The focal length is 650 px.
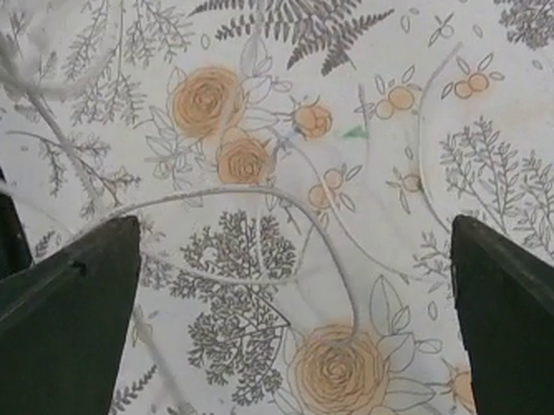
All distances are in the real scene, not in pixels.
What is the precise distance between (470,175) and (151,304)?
6.21 inches

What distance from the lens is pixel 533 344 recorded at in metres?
0.098

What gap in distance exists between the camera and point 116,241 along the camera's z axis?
5.21 inches

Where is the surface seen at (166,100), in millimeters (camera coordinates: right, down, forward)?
(-57, -56, 339)

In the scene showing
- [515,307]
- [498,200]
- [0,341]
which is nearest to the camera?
[0,341]

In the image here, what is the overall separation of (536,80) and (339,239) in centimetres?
11.8

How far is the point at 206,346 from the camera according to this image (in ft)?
0.978

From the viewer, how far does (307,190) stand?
307 millimetres

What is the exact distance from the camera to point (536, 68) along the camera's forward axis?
11.67 inches

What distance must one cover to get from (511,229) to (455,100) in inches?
2.60

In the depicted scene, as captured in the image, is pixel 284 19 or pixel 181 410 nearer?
pixel 181 410

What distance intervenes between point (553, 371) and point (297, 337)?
0.204 m

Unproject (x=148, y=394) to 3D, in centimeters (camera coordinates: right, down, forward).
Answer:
(-5.7, 8.2, 29.9)

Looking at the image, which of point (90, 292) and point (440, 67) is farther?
point (440, 67)

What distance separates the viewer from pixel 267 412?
0.933 ft

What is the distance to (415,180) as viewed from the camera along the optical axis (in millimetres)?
296

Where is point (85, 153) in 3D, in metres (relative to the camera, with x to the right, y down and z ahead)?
(-0.100, -0.028, 0.342)

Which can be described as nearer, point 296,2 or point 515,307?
point 515,307

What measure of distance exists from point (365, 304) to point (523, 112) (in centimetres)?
11.3

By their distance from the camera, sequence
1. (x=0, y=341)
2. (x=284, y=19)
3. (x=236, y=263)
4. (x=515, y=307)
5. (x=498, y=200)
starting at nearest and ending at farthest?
(x=0, y=341) < (x=515, y=307) < (x=498, y=200) < (x=236, y=263) < (x=284, y=19)

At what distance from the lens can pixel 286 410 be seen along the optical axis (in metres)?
0.282

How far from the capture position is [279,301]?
29.6 centimetres

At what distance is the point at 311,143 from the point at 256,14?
0.082 m
